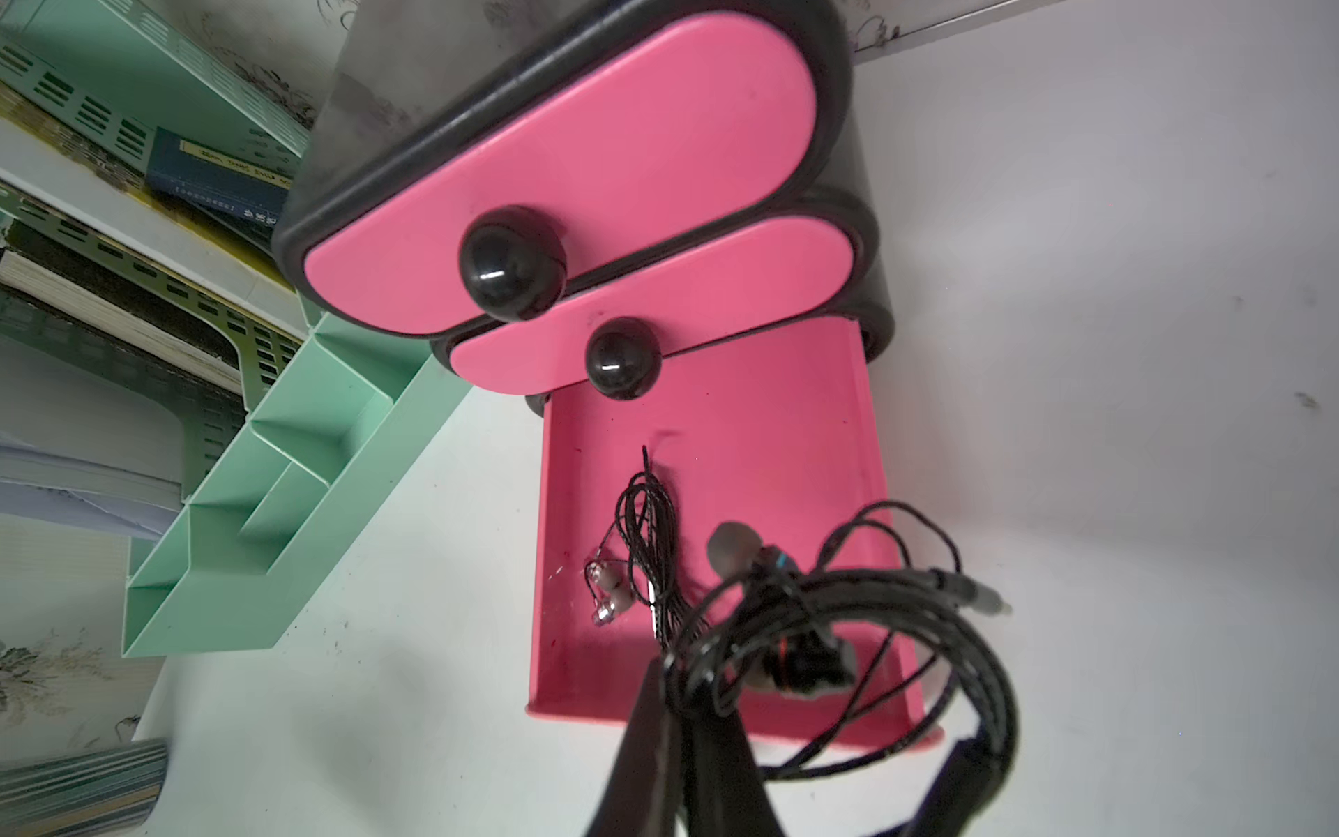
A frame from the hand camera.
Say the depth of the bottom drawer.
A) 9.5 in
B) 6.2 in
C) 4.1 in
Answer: A
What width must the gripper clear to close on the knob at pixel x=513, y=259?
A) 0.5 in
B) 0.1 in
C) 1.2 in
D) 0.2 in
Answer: C
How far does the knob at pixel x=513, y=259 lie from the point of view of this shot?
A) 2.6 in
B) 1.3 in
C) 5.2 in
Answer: C
